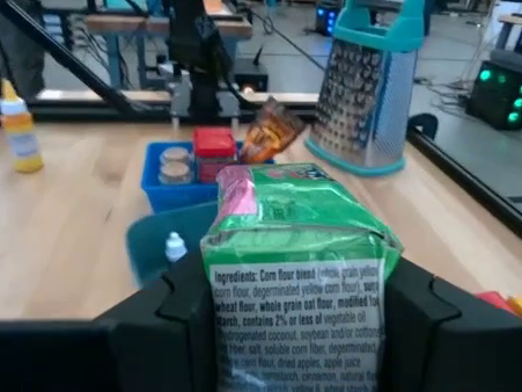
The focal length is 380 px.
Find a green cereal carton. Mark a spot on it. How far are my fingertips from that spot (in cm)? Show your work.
Where the fingertips would meet: at (289, 246), depth ≈ 10.9 cm
Green cereal carton: at (295, 266), depth ≈ 7.3 cm
Ahead = object depth - fingertip depth = 7.3 - 10.9 = -3.6 cm
Right of the fingertips ≈ -0.2 cm
Down from the fingertips ≈ -0.2 cm
Straight-line distance = sqrt(ahead^2 + right^2 + down^2) = sqrt((-3.6)^2 + (-0.2)^2 + (-0.2)^2) = 3.6 cm
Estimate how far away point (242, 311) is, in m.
0.074
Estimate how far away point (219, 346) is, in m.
0.076
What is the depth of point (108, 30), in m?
1.741
